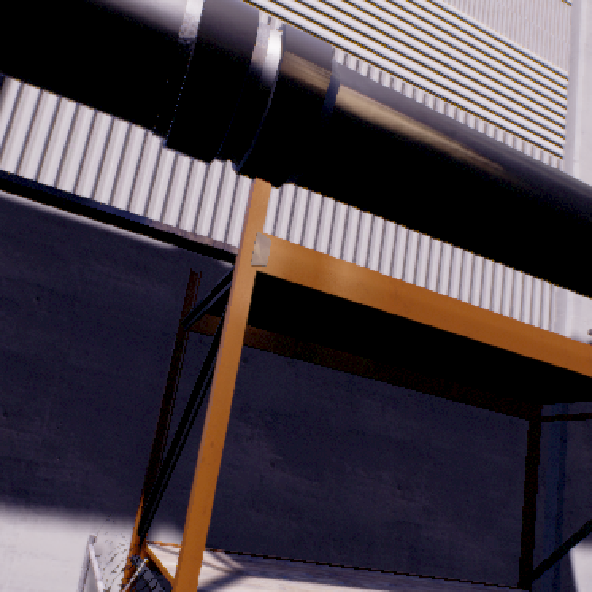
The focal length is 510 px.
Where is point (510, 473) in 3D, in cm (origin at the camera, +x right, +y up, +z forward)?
(258, -217, 611)

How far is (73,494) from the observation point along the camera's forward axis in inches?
160

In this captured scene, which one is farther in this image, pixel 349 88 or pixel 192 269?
pixel 192 269

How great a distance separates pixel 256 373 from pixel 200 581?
2303mm

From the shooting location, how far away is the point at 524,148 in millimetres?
7652

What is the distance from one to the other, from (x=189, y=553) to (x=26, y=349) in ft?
8.53

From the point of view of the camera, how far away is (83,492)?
409cm

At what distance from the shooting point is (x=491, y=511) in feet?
19.2

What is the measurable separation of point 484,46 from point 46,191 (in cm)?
631

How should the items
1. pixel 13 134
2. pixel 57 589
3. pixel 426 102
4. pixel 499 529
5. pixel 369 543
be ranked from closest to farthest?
pixel 57 589 → pixel 13 134 → pixel 369 543 → pixel 499 529 → pixel 426 102

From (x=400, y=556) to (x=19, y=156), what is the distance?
18.0 ft

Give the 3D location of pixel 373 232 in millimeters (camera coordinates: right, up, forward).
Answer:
(882, 697, 6170)

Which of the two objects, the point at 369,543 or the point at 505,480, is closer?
the point at 369,543

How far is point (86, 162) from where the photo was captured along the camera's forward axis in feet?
16.2

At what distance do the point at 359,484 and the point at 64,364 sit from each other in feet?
10.5

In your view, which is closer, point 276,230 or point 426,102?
point 276,230

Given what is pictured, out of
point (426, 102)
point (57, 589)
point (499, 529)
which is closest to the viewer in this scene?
point (57, 589)

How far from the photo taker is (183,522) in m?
4.37

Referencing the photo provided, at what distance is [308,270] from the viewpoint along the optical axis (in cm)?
338

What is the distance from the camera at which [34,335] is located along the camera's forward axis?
4.29 meters

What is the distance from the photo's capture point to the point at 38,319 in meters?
4.35

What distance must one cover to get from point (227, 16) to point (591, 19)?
23.2ft

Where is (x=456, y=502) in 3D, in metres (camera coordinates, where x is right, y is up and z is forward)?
(1.83, -2.37, 5.68)
